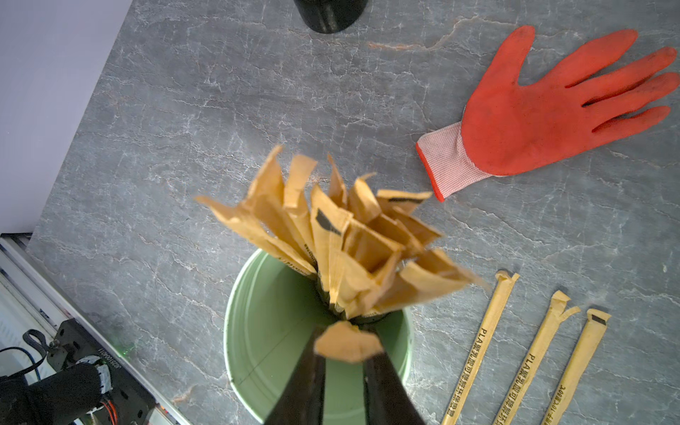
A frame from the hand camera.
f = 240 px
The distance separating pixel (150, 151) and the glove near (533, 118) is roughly 19.4 in.
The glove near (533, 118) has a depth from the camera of 9.3 in.
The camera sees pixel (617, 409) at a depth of 8.5 in.
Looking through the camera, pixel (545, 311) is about 9.2 in away.
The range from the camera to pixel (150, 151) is 14.1 in.
